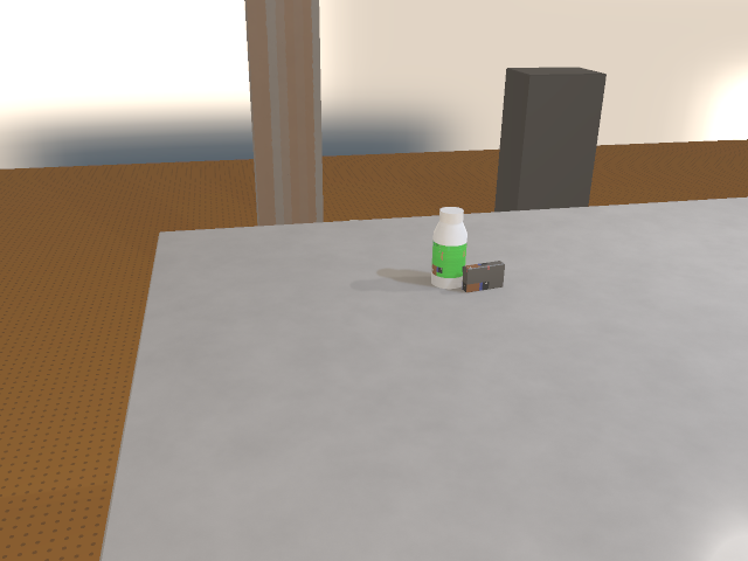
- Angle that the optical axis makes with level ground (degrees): 23 deg
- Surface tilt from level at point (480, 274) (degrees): 89 deg
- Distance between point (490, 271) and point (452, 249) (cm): 5.7cm
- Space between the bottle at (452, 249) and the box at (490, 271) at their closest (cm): 0.6cm
